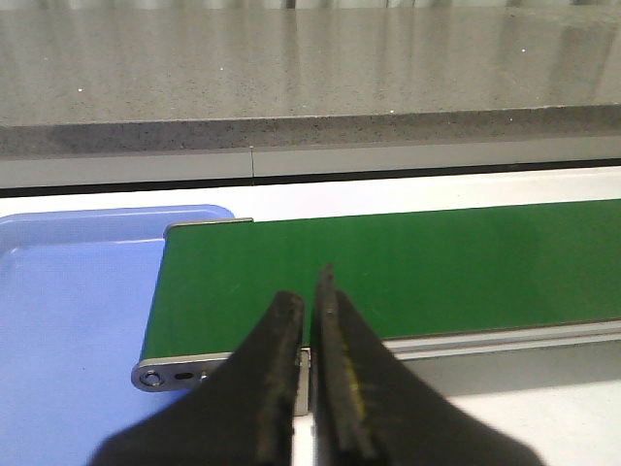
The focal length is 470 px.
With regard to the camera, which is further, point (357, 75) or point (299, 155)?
point (357, 75)

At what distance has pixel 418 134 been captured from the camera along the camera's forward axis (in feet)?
1.99

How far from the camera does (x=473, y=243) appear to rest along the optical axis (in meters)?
0.42

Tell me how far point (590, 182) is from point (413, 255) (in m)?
0.37

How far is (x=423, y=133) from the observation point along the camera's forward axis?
1.993 feet

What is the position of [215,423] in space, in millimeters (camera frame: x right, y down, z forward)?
(-13, 28, 63)

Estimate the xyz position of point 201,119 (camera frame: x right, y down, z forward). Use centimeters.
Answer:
(-13.2, -10.9, 57.0)

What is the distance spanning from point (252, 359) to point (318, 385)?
2.2 centimetres

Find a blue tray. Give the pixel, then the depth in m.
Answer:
(67, 312), 0.437 m

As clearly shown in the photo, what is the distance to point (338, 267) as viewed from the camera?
1.288 ft

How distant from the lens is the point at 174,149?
59.1 cm

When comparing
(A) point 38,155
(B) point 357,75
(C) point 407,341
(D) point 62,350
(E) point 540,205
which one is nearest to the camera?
(C) point 407,341

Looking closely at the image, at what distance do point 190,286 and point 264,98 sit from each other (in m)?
0.33

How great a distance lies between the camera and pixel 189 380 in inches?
12.59

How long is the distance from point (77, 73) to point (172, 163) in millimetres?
242

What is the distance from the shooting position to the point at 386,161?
24.87 inches

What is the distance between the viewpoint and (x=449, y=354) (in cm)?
34.5

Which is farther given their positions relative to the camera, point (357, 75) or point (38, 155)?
point (357, 75)
